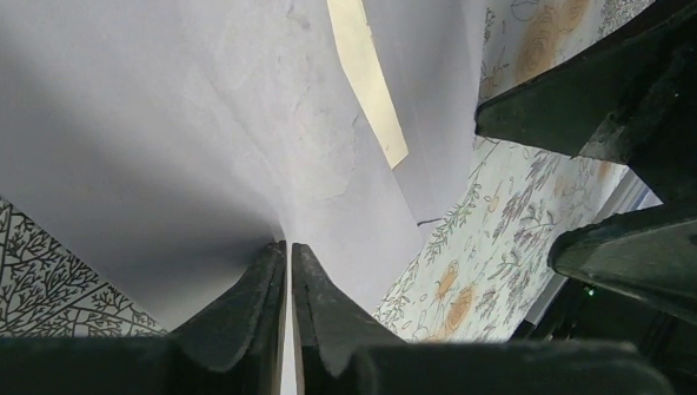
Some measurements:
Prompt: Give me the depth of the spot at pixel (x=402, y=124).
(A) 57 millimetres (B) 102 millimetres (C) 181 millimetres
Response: (C) 181 millimetres

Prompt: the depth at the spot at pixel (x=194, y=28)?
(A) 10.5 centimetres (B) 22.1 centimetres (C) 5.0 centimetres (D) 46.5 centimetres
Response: (A) 10.5 centimetres

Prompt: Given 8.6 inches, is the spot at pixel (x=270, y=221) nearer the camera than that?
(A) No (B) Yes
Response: (B) Yes

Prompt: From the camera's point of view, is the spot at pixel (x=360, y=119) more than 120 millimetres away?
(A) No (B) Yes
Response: (B) Yes

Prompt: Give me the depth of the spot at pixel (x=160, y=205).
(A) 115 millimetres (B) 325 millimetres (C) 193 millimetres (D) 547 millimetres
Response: (A) 115 millimetres

